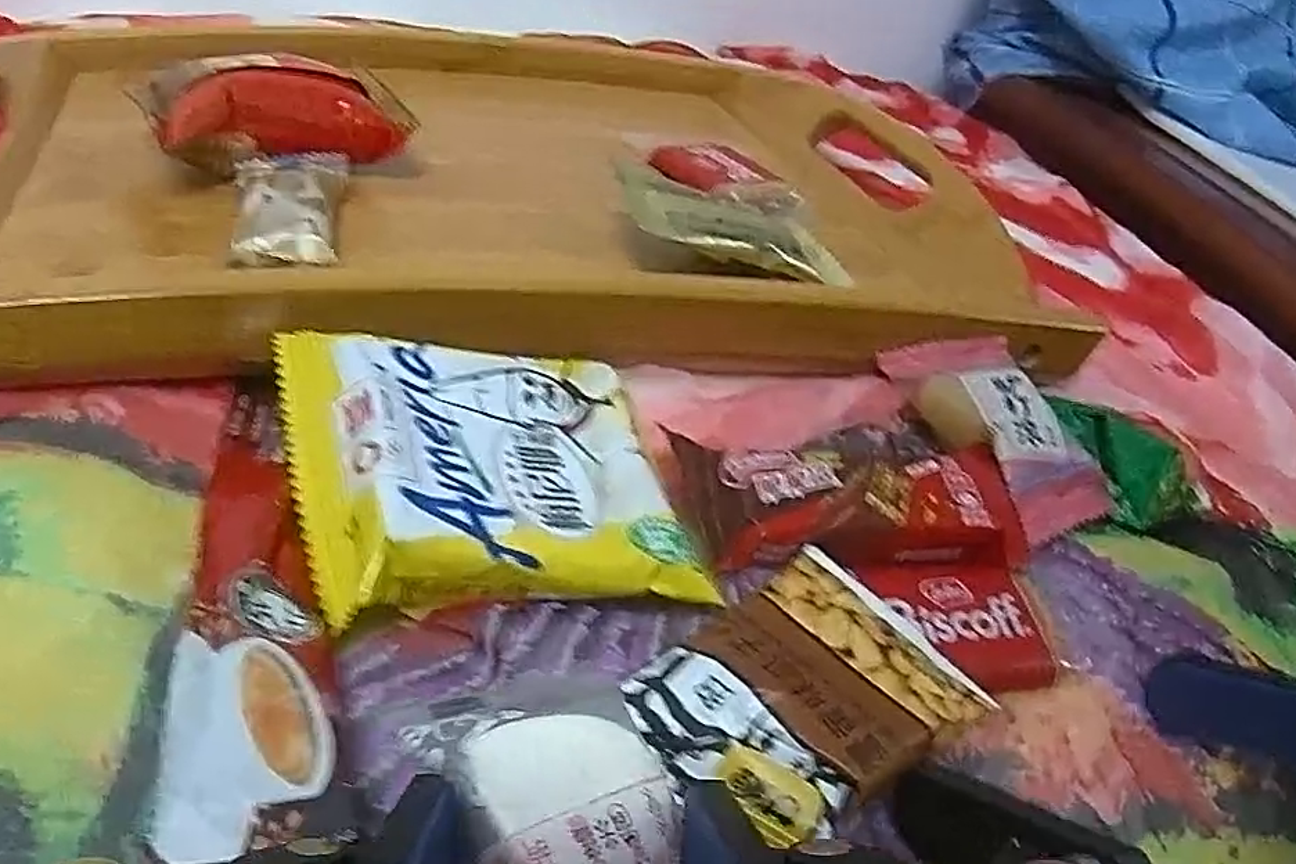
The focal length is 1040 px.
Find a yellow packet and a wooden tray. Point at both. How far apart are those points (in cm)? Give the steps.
Yellow packet: at (447, 475), depth ≈ 20.3 cm
Wooden tray: at (79, 251), depth ≈ 25.7 cm
Difference in the image plane ≈ 13.3 cm
Depth difference = 25.7 − 20.3 = 5.4 cm
Distance = √(difference in the image plane² + depth difference²) = √(13.3² + 5.4²) = 14.4 cm
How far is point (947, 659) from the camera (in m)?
0.213
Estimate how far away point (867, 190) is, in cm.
41.4
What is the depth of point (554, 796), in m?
0.144
